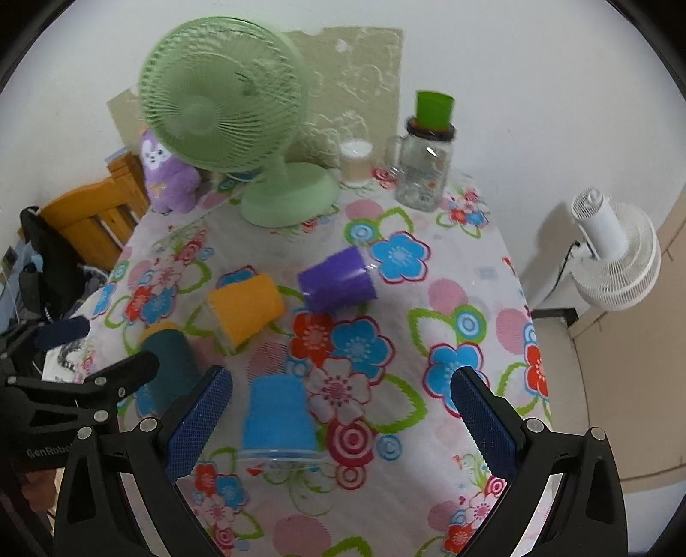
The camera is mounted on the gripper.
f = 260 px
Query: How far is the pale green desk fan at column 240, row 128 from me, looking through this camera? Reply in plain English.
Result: The pale green desk fan at column 240, row 128 has a depth from the camera of 22.5 centimeters.
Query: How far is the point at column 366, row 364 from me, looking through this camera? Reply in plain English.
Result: The point at column 366, row 364 has a depth from the camera of 27.8 centimeters.
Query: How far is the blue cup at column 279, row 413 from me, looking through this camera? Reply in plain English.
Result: The blue cup at column 279, row 413 has a depth from the camera of 20.1 centimeters.
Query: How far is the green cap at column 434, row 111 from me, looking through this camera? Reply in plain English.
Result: The green cap at column 434, row 111 has a depth from the camera of 27.2 centimeters.
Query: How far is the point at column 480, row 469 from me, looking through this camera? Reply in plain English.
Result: The point at column 480, row 469 has a depth from the camera of 20.1 centimeters.
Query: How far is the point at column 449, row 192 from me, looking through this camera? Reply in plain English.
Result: The point at column 449, row 192 has a depth from the camera of 43.9 centimeters.
